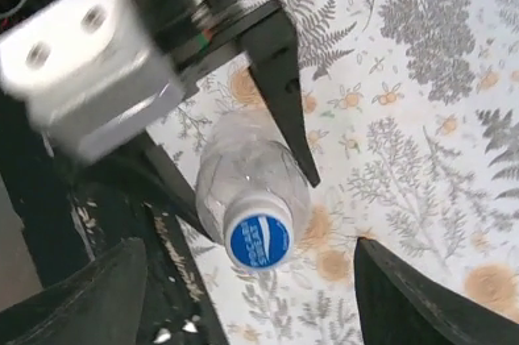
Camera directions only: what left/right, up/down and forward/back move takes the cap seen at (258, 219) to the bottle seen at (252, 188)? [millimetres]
3mm to the left, 12mm up and 26mm forward
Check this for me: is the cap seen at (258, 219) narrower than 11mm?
no
